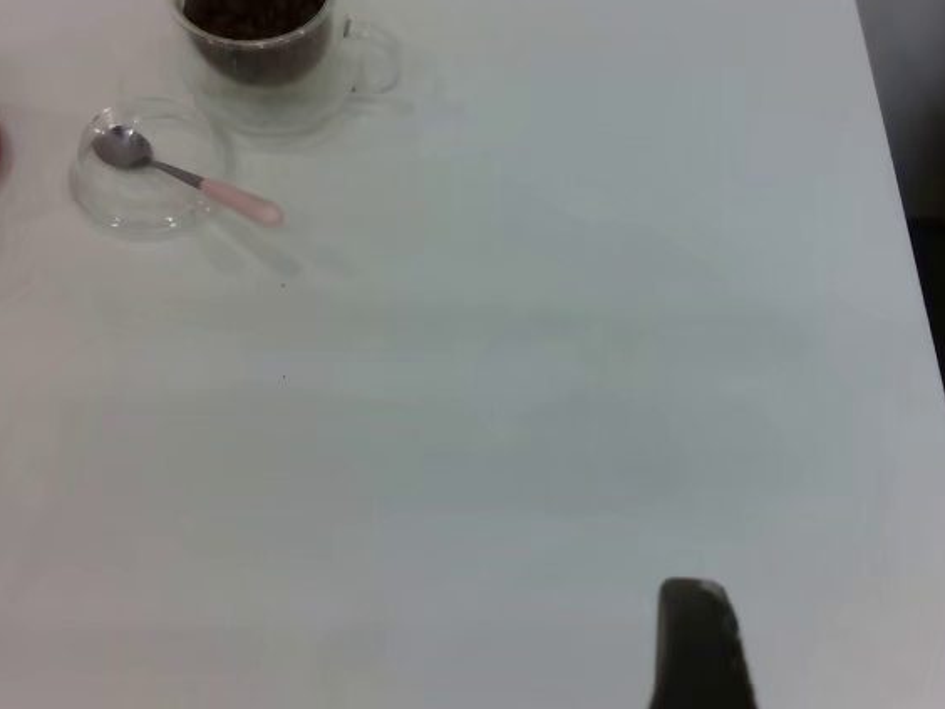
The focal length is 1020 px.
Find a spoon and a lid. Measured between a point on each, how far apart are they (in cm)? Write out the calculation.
Spoon: pixel (123, 148), depth ≈ 56.8 cm
Lid: pixel (138, 201), depth ≈ 55.8 cm
Difference across the image ≈ 3.4 cm
Depth difference = 56.8 - 55.8 = 1.0 cm
Straight-line distance = √(difference across the image² + depth difference²) = √(3.4² + 1.0²) = 3.5 cm
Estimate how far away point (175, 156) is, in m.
0.574
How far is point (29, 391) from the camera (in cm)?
50.2
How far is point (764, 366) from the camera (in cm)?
53.3
